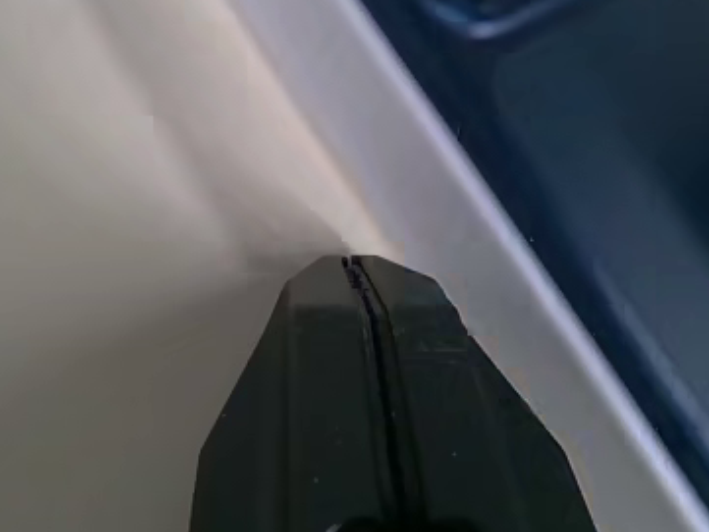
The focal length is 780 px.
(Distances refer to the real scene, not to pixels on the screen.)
point-to-point distance the spot at (x=594, y=67)–the spot at (x=213, y=44): 55 millimetres
spatial distance the spot at (x=517, y=83) to the spot at (x=690, y=409): 46 millimetres
Euclidean distance the spot at (x=110, y=340) to the spot at (x=397, y=52): 51 millimetres
the spot at (x=22, y=260) depth estimate: 88 millimetres
camera-to-spot at (x=213, y=44) distance: 111 millimetres
the spot at (x=690, y=409) observed depth: 99 millimetres
